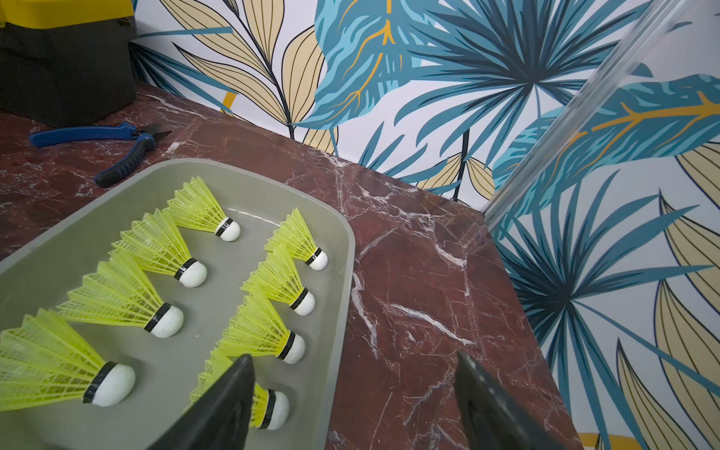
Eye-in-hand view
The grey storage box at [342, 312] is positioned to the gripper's left.
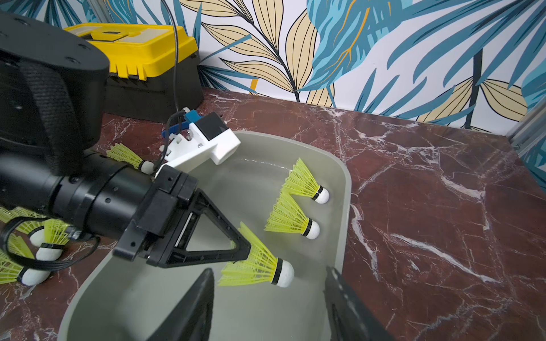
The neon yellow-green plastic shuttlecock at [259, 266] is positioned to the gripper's left.
